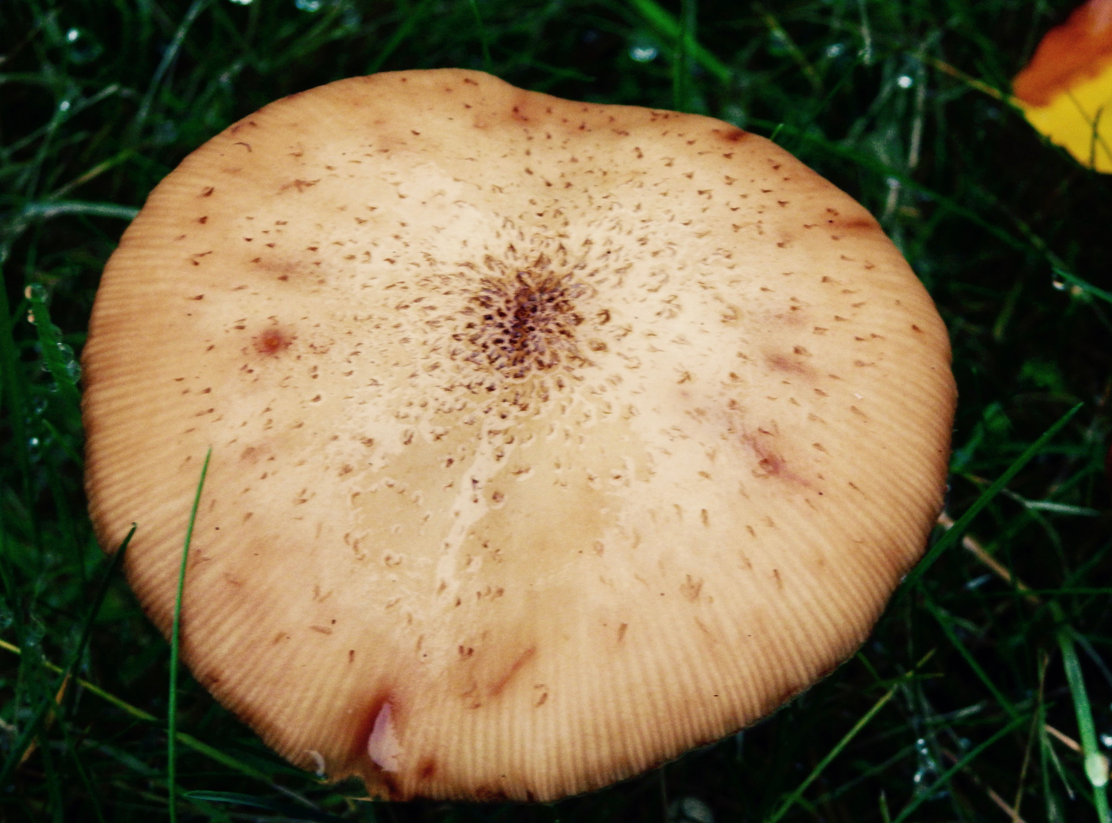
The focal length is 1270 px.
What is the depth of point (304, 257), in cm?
12.8
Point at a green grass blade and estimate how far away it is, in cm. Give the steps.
Pixel: (985, 500)
Opposite edges: (903, 589), (1079, 403)
Size in the image = √((1079 − 903)² + (589 − 403)²) = 256 px
Actual size ≈ 2.7 cm
Distance from the camera = focal length × actual size ÷ size in the image = 1270 × 2.7 ÷ 256 = 13.4 cm
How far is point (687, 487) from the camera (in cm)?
11.5
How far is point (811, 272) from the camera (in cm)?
12.8
